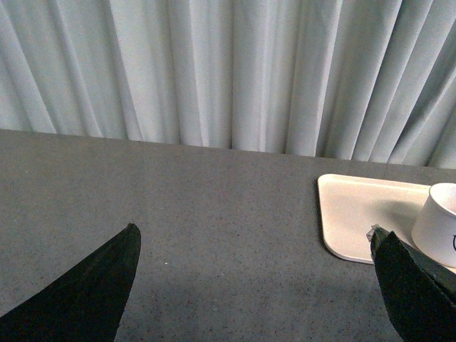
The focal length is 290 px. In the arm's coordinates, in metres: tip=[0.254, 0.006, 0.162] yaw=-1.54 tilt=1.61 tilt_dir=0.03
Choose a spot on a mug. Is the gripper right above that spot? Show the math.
Mug: pixel (434, 227)
Spot straight below the gripper: below the image
Gap right in the image ≈ 0.268 m
Gap up in the image ≈ 0.215 m
Image right, in the arm's axes = (cos(yaw), sin(yaw)) = (cos(-1.54), sin(-1.54)) = (0.031, -1.000)
Image up, in the arm's axes = (-sin(yaw), cos(yaw)) = (1.000, 0.031)
Move = gap right × image right + gap up × image up = 0.268 × (0.031, -1.000) + 0.215 × (1.000, 0.031) = (0.223, -0.261) m
New position = tip + move = (0.254, 0.006) + (0.223, -0.261) = (0.477, -0.255) m
Distance to move = √(0.223² + (-0.261)²) = 0.343 m
Lined up (within 0.02 m)? 0.343 ≥ 0.02, so no
